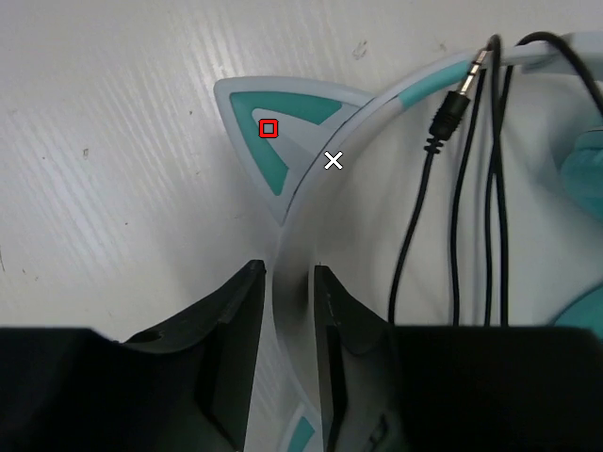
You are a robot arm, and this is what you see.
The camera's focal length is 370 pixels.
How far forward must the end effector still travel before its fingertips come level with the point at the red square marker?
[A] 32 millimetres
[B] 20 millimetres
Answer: [B] 20 millimetres
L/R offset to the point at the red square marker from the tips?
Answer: 5 millimetres left
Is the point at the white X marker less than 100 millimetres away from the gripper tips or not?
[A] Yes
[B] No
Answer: [A] Yes
